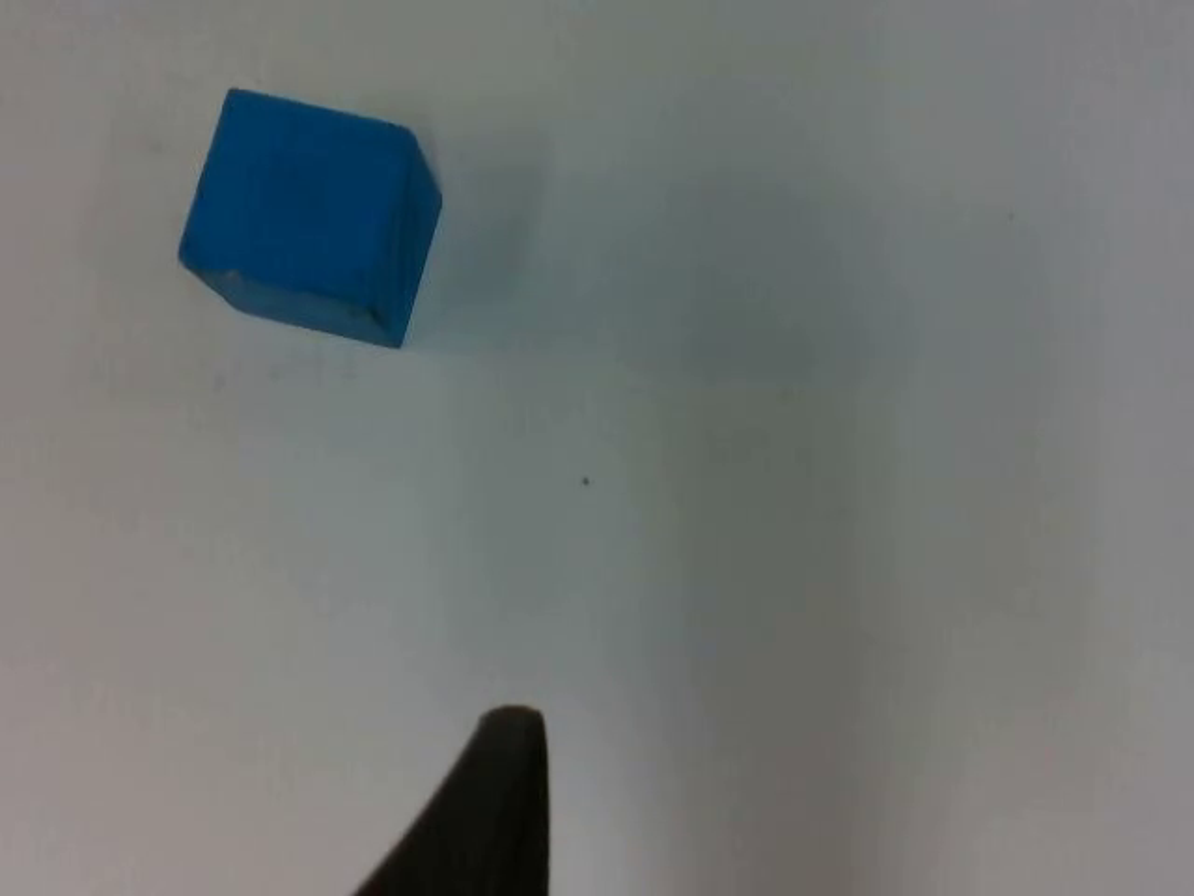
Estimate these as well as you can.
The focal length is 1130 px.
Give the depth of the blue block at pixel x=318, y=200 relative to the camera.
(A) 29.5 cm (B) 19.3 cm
(A)
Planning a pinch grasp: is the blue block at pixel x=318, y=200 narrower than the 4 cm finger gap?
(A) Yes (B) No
(B)
